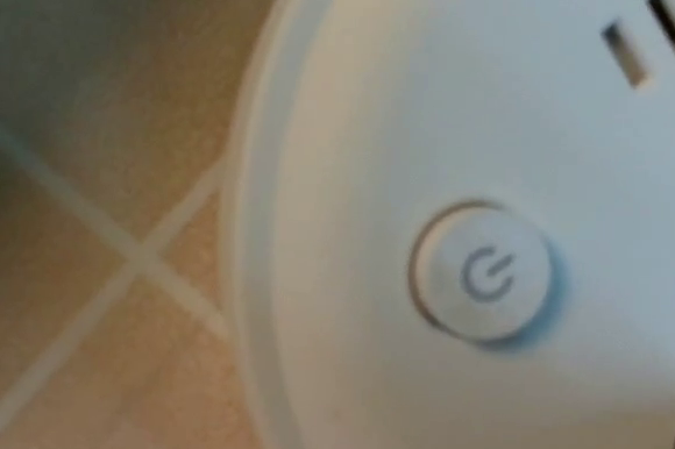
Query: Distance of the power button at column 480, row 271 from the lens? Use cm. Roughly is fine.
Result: 11
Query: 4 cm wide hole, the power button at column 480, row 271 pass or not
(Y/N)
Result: Y
